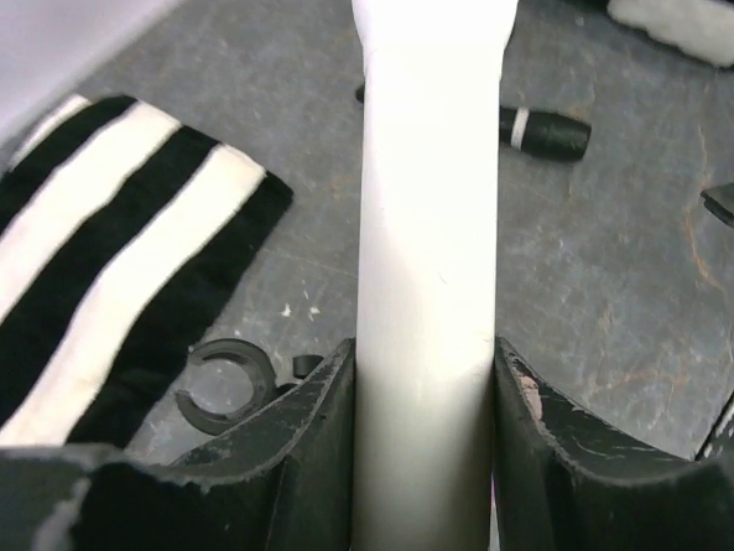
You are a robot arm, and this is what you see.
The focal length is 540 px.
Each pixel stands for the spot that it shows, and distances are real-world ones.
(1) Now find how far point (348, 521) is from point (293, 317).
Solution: About 37.5 centimeters
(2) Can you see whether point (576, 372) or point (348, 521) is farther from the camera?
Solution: Point (576, 372)
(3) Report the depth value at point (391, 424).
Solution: About 11.1 centimeters
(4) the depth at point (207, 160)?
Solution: About 52.0 centimeters
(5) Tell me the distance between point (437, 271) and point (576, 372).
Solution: About 37.7 centimeters
